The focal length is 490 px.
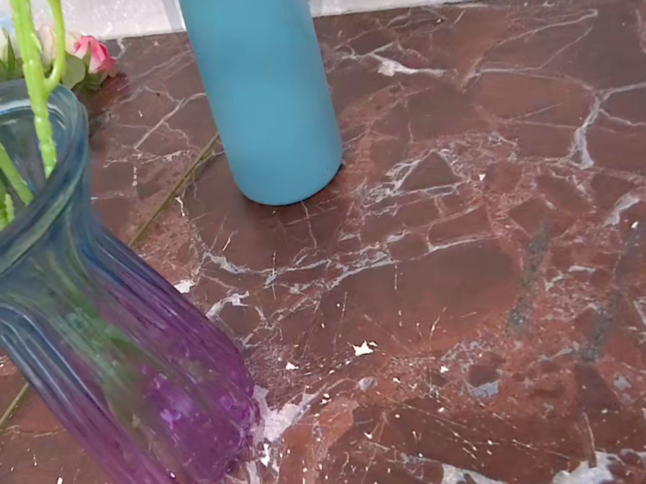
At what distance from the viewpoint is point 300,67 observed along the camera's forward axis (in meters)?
0.353

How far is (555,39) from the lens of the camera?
1.640ft

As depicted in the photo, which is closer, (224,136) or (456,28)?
(224,136)

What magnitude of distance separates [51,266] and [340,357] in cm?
22.0

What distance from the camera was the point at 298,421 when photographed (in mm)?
316

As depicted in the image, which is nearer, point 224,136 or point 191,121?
point 224,136

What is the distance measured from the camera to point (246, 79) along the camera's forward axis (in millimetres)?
341

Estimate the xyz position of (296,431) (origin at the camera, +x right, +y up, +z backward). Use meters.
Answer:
(-0.019, -0.114, -0.313)

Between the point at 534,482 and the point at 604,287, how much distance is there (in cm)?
12.8

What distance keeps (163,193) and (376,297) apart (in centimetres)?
23.7

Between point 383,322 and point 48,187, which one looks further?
point 383,322

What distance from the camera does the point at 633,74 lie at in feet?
1.487

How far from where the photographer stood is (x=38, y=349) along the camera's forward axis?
0.183 m

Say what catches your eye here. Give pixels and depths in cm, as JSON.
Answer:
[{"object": "teal cylinder", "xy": [251, 37], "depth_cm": 32.0}]

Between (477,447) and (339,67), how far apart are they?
0.381m

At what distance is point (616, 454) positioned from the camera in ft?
0.928

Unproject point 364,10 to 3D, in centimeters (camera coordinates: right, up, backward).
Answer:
(4.1, 24.8, -59.7)

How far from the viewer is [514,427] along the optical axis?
0.976 feet
